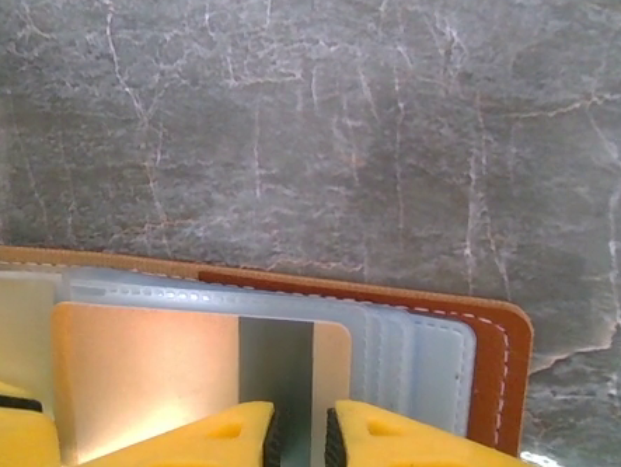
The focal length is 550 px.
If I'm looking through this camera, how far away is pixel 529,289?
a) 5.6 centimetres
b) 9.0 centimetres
b
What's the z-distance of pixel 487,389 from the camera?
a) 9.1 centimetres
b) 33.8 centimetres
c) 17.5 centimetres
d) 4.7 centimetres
a
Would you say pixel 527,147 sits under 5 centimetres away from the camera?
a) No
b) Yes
a
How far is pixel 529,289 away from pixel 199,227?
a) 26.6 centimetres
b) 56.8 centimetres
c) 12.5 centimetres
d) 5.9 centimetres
d
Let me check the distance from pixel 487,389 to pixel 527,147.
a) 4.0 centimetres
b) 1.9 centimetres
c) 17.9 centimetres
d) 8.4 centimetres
a
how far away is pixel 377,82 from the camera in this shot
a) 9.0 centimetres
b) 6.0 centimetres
a
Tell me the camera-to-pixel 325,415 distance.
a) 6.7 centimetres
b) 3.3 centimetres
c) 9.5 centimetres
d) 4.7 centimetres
c
